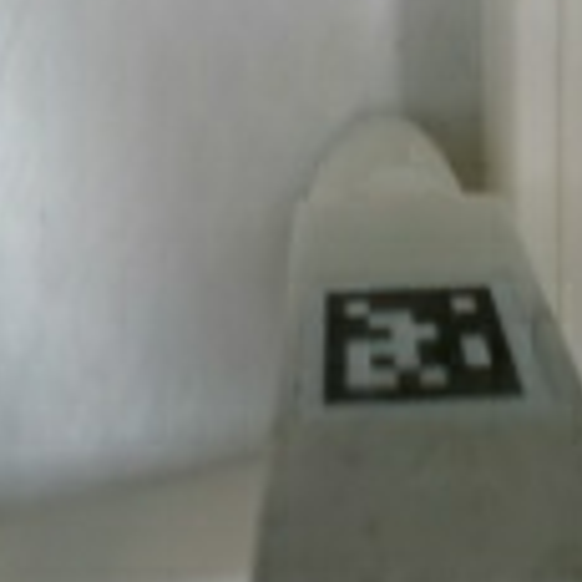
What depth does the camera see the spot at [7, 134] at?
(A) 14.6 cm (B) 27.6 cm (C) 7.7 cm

(A)

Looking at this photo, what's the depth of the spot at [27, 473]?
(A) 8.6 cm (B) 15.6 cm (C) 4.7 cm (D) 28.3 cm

(B)

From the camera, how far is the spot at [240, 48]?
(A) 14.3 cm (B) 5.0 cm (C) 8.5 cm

(A)

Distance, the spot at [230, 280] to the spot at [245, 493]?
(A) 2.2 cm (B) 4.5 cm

(A)

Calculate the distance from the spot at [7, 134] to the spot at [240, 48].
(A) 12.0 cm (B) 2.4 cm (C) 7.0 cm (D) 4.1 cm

(D)

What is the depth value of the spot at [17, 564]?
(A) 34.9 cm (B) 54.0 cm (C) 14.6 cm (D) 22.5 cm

(C)

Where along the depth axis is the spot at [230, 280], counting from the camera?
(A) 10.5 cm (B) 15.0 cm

(B)

